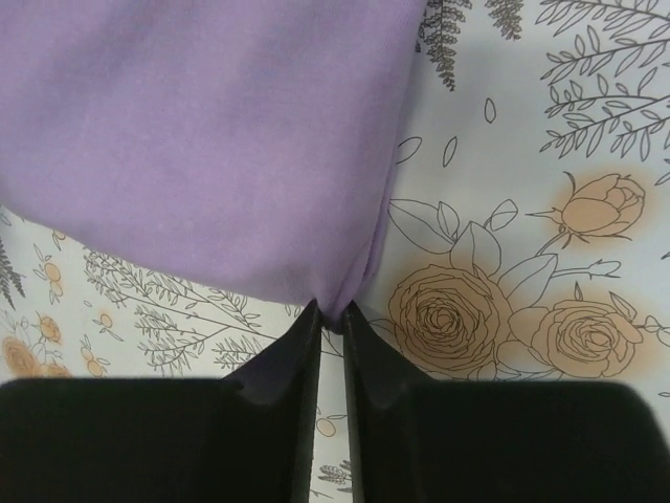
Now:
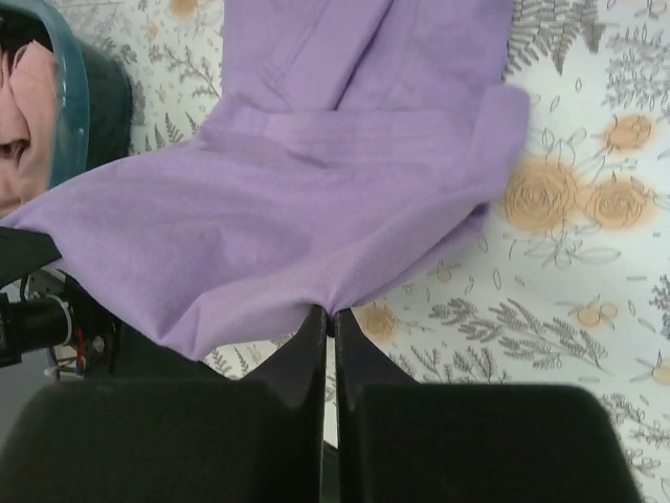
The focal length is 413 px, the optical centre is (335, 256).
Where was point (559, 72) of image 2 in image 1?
[449, 86]
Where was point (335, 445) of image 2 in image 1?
on the gripper
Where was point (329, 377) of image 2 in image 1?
moved
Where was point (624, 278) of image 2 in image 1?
hidden
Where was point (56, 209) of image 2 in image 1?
out of view
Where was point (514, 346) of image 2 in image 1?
out of view
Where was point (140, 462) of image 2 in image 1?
on the gripper
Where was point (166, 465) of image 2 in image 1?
on the gripper
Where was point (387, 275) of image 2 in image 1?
moved
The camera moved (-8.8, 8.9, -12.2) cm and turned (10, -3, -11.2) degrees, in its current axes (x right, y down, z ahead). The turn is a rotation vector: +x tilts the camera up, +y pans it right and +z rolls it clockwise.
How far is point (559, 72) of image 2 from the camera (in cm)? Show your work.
Match in image 1: (449, 86)
Lens distortion: small
Corrected for the turn = (449, 86) rotated by (-10, 3, 11.2) degrees = (489, 189)
Parallax in y = 189 - 72 = 117 px
Pixels from centre = 189 - 256 = -67 px
Depth = (focal length * move down - pixels from centre * move ahead) / parallax = (413 * 8.9 - (-67) * (-12.2)) / 117 = (3675.7 - 817.4) / 117 = 2858.3 / 117 = 24.4 cm
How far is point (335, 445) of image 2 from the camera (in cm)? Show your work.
Match in image 1: it moves with the camera, so can't triangulate
Estimated depth ≈ 5.1 cm
